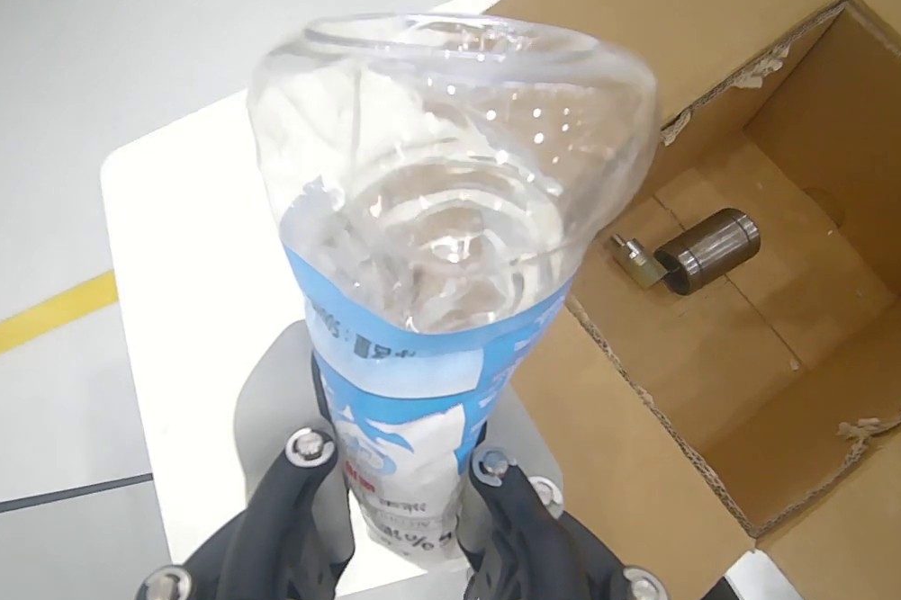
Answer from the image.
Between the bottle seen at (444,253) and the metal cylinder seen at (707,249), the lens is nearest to the bottle.
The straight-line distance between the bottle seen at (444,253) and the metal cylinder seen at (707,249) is 15 inches.
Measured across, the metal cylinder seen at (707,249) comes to 2 inches.
